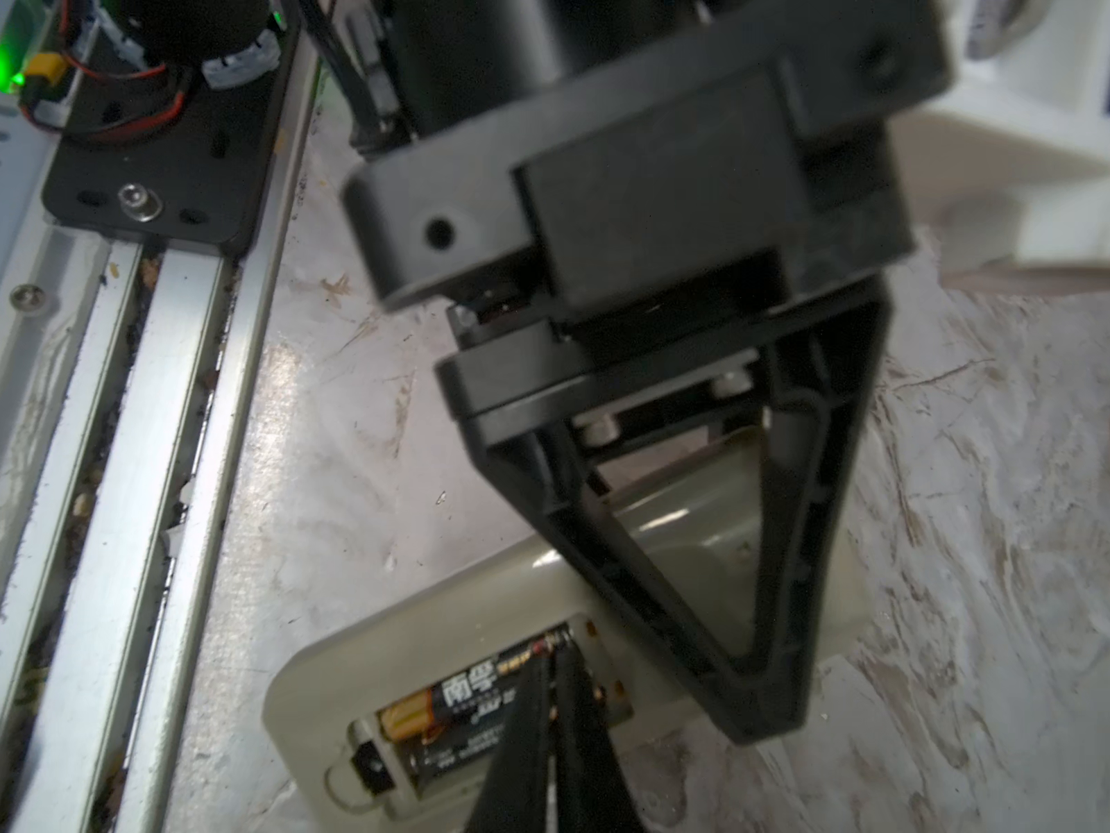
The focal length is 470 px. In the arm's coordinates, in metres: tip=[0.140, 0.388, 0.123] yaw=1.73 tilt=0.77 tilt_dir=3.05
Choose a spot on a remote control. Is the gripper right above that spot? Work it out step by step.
Remote control: pixel (474, 599)
Where the gripper would land: (548, 678)
Offset right in the picture ≈ -0.014 m
Offset up in the picture ≈ 0.014 m
Picture right, in the arm's axes = (cos(yaw), sin(yaw)) = (cos(1.73), sin(1.73)) = (-0.159, 0.987)
Picture up, in the arm's axes = (-sin(yaw), cos(yaw)) = (-0.987, -0.159)
Move = offset right × picture right + offset up × picture up = -0.014 × (-0.159, 0.987) + 0.014 × (-0.987, -0.159) = (-0.012, -0.016) m
New position = tip + move = (0.140, 0.388) + (-0.012, -0.016) = (0.128, 0.372) m
Length of the move = √((-0.012)² + (-0.016)²) = 0.02000 m
Lined up (within 0.02 m)? 0.02000 ≥ 0.02, so no
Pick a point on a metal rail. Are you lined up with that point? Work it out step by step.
Metal rail: pixel (114, 505)
Where the gripper would land: (548, 678)
Offset right in the picture ≈ -0.138 m
Offset up in the picture ≈ 0.039 m
Picture right, in the arm's axes = (cos(yaw), sin(yaw)) = (cos(1.73), sin(1.73)) = (-0.159, 0.987)
Picture up, in the arm's axes = (-sin(yaw), cos(yaw)) = (-0.987, -0.159)
Move = offset right × picture right + offset up × picture up = -0.138 × (-0.159, 0.987) + 0.039 × (-0.987, -0.159) = (-0.017, -0.142) m
New position = tip + move = (0.140, 0.388) + (-0.017, -0.142) = (0.123, 0.246) m
Length of the move = √((-0.017)² + (-0.142)²) = 0.143 m
Lined up (within 0.02 m)? 0.143 ≥ 0.02, so no
